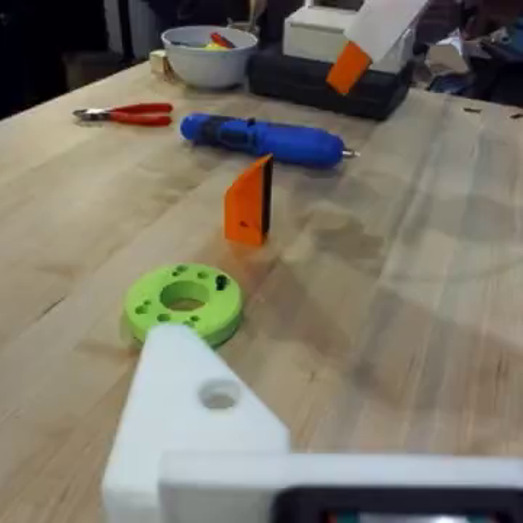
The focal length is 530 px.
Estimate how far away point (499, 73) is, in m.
1.640
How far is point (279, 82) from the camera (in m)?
0.822
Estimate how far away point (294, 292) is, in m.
0.450
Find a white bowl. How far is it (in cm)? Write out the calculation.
Position in the image: (211, 70)
Edge pixels: (167, 57), (249, 57)
Span in the image = 249 − 167 = 82 px
Real span ≈ 12.5 cm
Depth = focal length × real span / span in the image = 530 × 12.5 / 82 = 80.8 cm
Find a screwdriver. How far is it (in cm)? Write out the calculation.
Position in the image: (305, 146)
Edge pixels: (180, 125), (357, 154)
Span in the image = √((357 − 180)² + (154 − 125)²) = 179 px
Real span ≈ 22.3 cm
Depth = focal length × real span / span in the image = 530 × 22.3 / 179 = 66.0 cm
